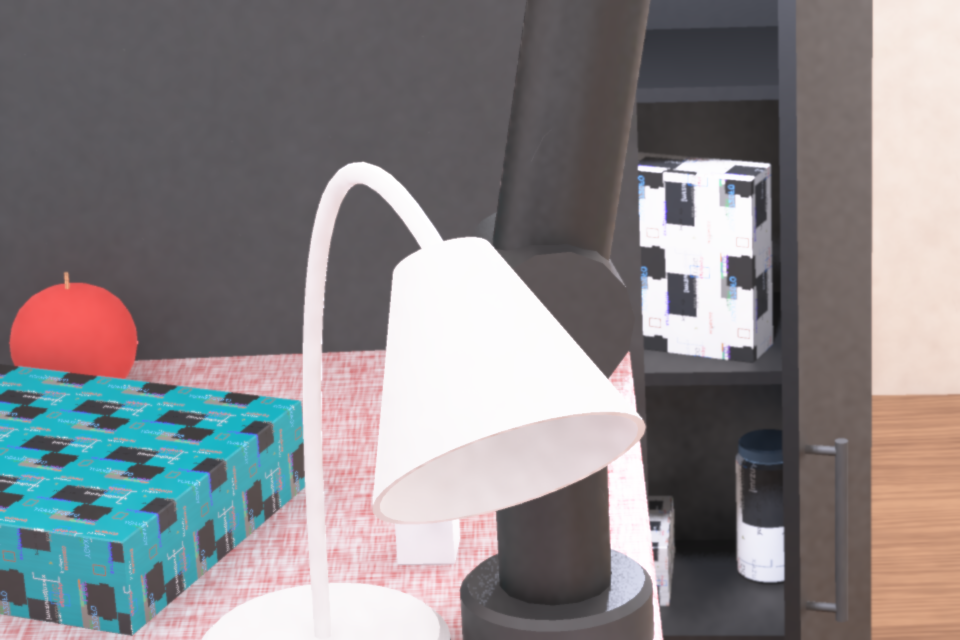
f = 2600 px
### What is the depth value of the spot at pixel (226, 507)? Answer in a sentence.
Looking through the camera, the spot at pixel (226, 507) is about 1.41 m away.

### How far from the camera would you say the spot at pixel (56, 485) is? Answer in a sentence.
Measured from the camera, the spot at pixel (56, 485) is 1.38 m away.

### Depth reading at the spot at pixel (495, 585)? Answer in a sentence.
Along the camera's viewing axis, the spot at pixel (495, 585) is 1.29 m out.

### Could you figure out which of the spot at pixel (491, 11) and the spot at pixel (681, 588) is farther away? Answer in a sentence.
Of the two, the spot at pixel (491, 11) and the spot at pixel (681, 588), the farther is the spot at pixel (681, 588).

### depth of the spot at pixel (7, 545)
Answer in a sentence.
The spot at pixel (7, 545) sits 1.34 m from the camera.

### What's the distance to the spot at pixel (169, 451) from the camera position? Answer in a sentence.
The camera sees the spot at pixel (169, 451) at a depth of 1.42 m.

